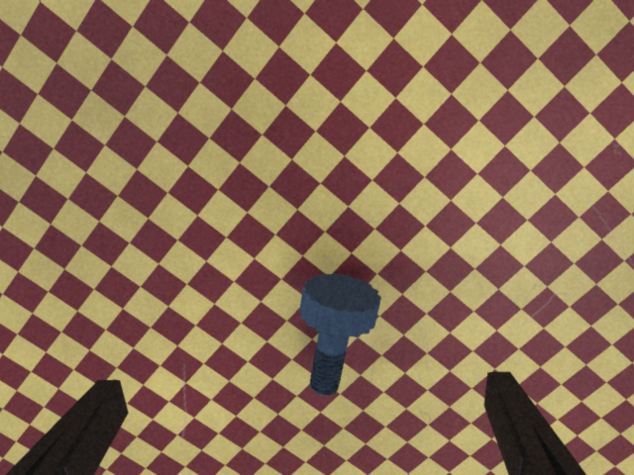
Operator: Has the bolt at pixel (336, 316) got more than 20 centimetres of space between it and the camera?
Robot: Nope
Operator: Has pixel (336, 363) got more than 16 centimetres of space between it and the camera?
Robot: Nope
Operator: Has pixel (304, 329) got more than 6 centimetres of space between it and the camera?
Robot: Yep
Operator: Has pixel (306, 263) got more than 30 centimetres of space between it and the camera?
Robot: Nope
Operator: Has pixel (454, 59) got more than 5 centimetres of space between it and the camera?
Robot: Yep
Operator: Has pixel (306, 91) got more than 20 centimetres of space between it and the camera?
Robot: Nope
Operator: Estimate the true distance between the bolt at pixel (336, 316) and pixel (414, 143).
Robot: 4.4 centimetres
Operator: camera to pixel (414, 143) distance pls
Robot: 11.5 centimetres
